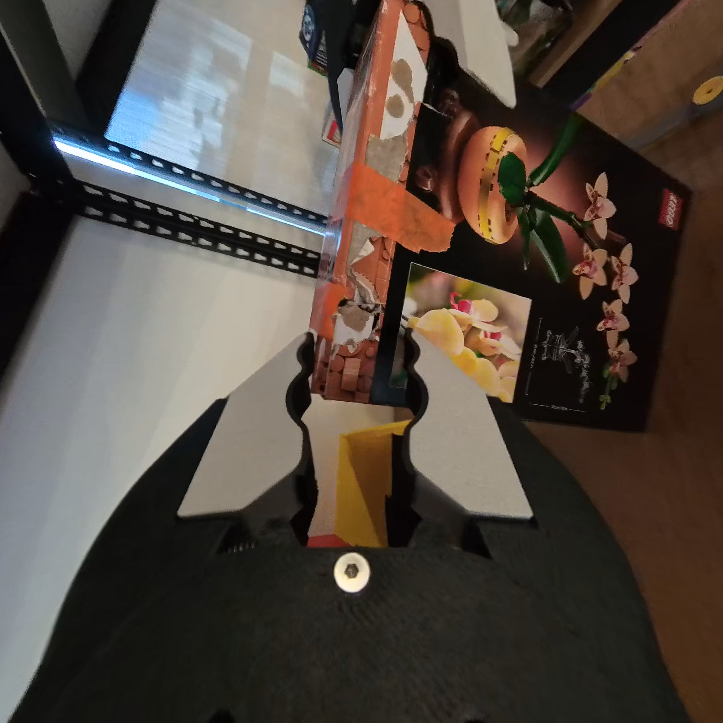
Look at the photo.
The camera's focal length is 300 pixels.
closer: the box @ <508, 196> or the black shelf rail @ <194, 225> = the box
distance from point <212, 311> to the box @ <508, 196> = 47.0 cm
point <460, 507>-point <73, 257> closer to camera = point <460, 507>
